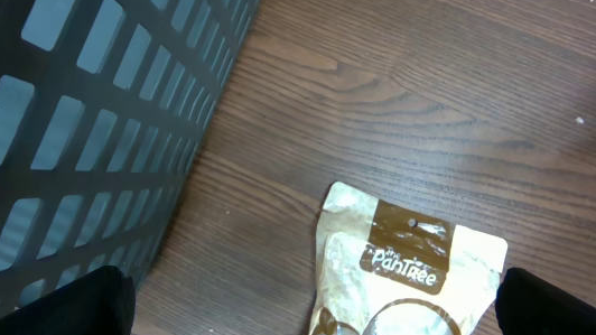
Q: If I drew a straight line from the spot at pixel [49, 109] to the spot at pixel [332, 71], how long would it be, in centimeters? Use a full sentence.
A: The spot at pixel [49, 109] and the spot at pixel [332, 71] are 25.4 cm apart.
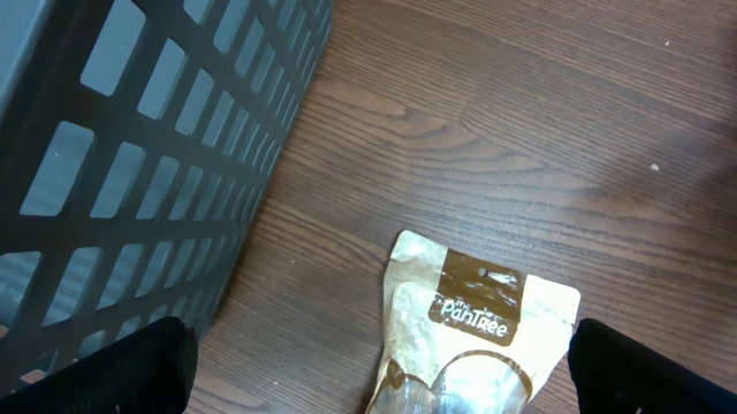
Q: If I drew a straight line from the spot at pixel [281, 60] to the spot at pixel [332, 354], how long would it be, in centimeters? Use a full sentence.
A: The spot at pixel [281, 60] and the spot at pixel [332, 354] are 23.7 cm apart.
